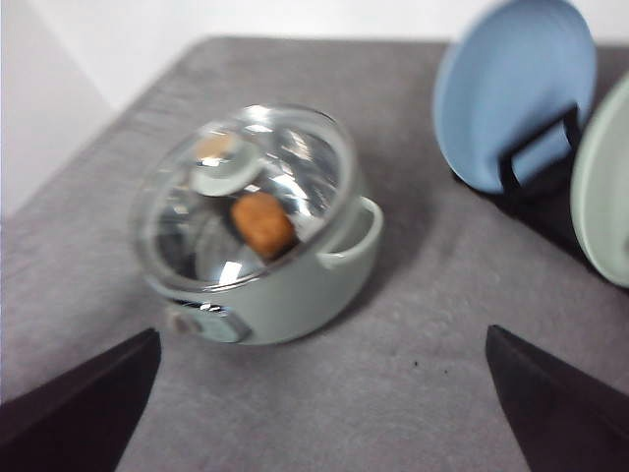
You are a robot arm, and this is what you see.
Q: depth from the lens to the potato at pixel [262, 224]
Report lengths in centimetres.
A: 46.4 centimetres or so.
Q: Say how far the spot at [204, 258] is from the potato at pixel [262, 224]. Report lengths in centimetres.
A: About 10.0 centimetres apart.
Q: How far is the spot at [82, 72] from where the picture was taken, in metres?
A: That's 1.412 metres.
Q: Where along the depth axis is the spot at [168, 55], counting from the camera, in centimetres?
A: 115.4 centimetres from the camera.
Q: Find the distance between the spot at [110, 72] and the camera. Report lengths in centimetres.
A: It's 137.0 centimetres away.
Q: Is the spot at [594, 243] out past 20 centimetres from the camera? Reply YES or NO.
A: YES
